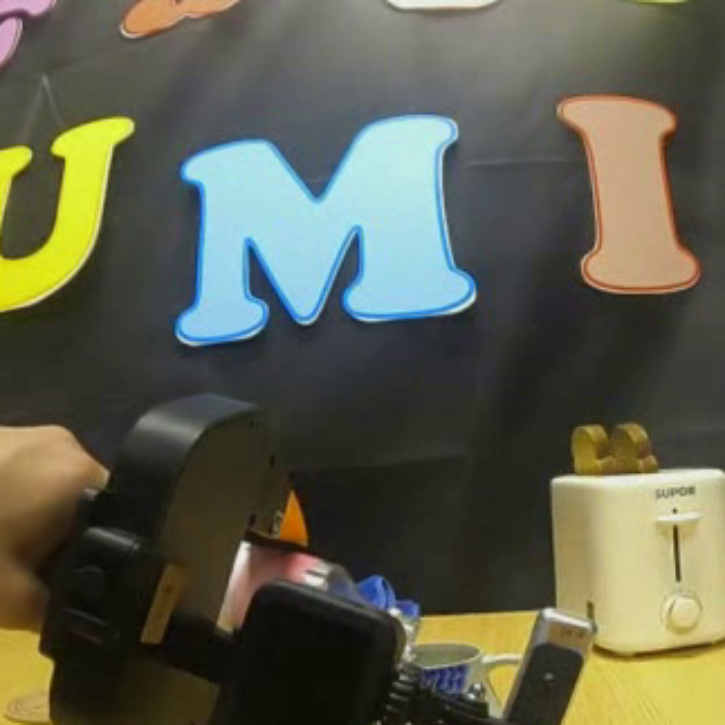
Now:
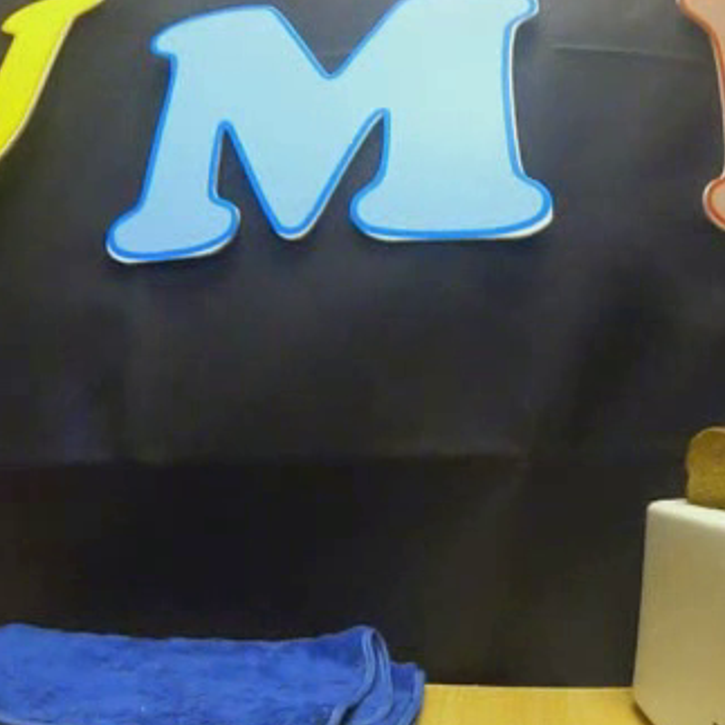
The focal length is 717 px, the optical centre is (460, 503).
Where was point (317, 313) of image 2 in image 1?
[328, 371]
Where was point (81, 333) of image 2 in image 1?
[164, 394]
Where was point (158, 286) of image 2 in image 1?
[218, 359]
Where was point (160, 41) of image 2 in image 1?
[187, 170]
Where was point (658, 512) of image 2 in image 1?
[558, 483]
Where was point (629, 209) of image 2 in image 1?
[532, 278]
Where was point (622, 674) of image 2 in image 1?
[549, 596]
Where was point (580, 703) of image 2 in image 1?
[521, 621]
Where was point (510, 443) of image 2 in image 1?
[462, 448]
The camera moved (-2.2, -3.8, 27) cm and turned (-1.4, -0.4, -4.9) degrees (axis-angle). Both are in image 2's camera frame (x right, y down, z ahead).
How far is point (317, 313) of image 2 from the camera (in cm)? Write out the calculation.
Match in image 1: (328, 371)
Lens distortion: too large to triangulate
Depth by eye ≈ 50.2 cm
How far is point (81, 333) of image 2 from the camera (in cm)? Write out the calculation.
Match in image 1: (164, 394)
Lens distortion: too large to triangulate
Depth by eye ≈ 50.1 cm
